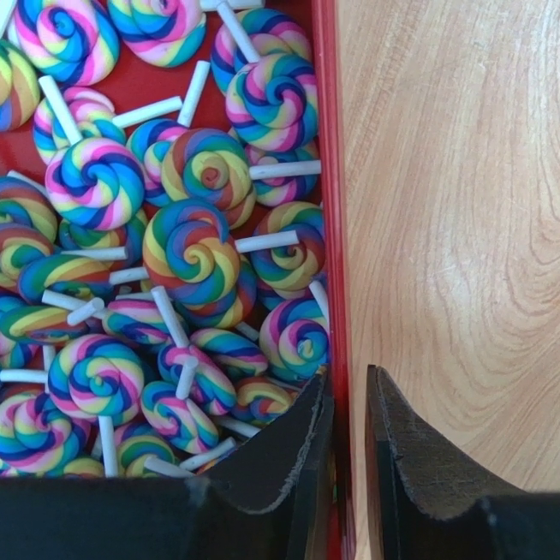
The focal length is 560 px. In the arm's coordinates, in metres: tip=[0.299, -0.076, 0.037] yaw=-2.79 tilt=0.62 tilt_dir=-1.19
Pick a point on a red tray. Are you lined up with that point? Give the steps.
Red tray: at (136, 84)
Where the gripper would land if it went straight down: (356, 347)
Error right in the picture: about -0.063 m
Error up in the picture: about 0.078 m
Picture right, in the arm's axes = (cos(yaw), sin(yaw)) = (cos(-2.79), sin(-2.79)) = (-0.939, -0.344)
Picture up, in the arm's axes = (-sin(yaw), cos(yaw)) = (0.344, -0.939)
Move = error right * picture right + error up * picture up = -0.063 * (-0.939, -0.344) + 0.078 * (0.344, -0.939) = (0.086, -0.052) m
Goal = tip + move = (0.299, -0.076) + (0.086, -0.052) = (0.385, -0.128) m
Length of the move = sqrt(0.086^2 + (-0.052)^2) = 0.100 m
Lined up (within 0.02 m)? 0.100 >= 0.02, so no
